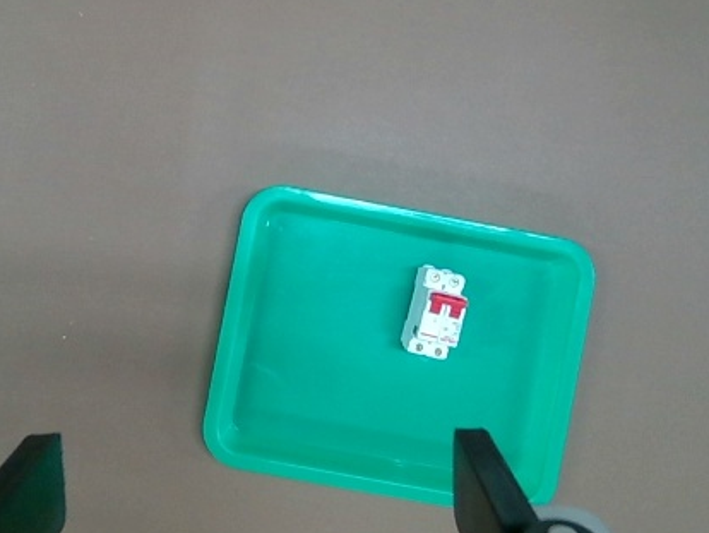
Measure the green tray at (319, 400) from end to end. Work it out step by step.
Real size ≈ 33.4 cm
Opposite edges: (222, 319), (574, 386)
Size in pixels = √((574 − 222)² + (386 − 319)²) = 358 px
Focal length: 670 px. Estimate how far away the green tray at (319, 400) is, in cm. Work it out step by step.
Distance = focal length × real size ÷ size in pixels = 670 × 33.4 ÷ 358 = 62.5 cm
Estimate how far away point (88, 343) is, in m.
0.63
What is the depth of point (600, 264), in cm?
63.9
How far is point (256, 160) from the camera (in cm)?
63.5
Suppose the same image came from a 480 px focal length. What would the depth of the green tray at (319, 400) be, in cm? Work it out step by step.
Distance = focal length × real size ÷ size in pixels = 480 × 33.4 ÷ 358 = 44.8 cm
